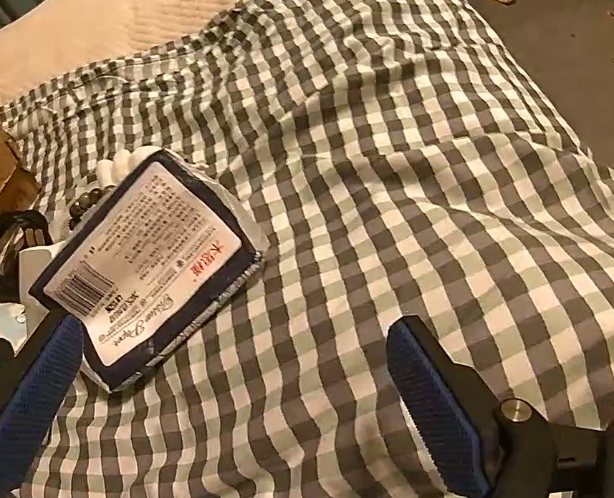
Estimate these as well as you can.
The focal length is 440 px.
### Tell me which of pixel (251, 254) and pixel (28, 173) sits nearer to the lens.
pixel (251, 254)

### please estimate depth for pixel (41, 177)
about 38.0 cm

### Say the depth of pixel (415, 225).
about 20.5 cm

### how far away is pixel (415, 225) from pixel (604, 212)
about 10.2 cm

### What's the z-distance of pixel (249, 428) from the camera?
about 17.6 cm

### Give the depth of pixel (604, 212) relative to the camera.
about 18.5 cm

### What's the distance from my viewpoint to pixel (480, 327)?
about 15.1 cm

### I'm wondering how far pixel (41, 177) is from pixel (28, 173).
about 2.8 cm

